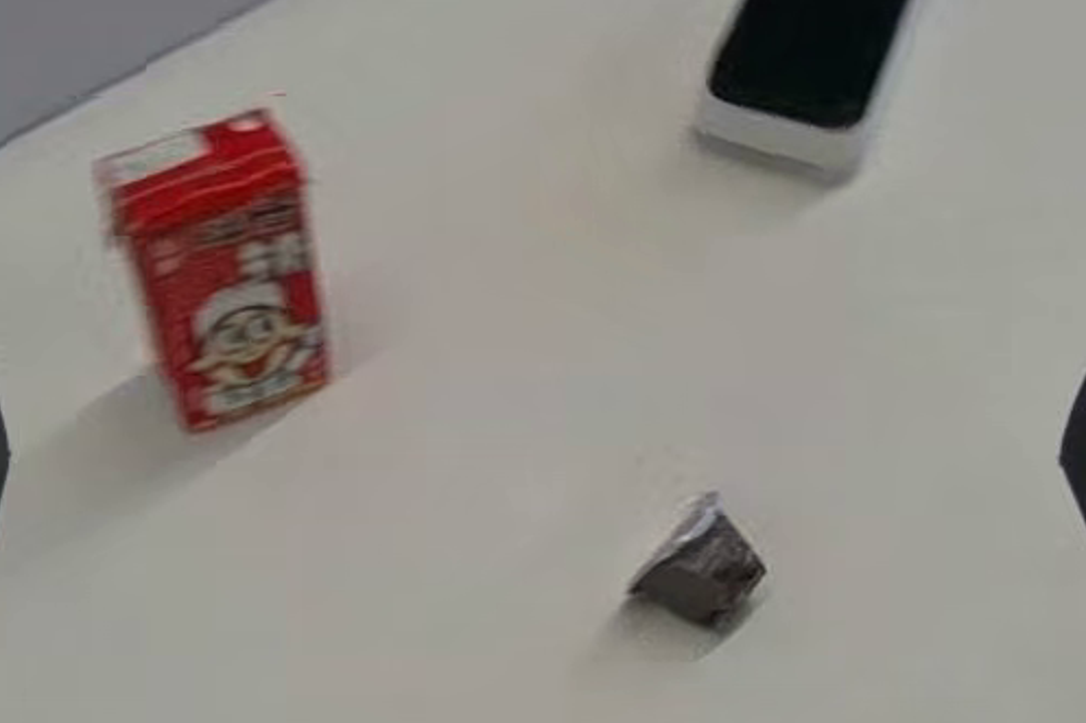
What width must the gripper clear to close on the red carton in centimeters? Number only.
4.9
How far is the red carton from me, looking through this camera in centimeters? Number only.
36.8
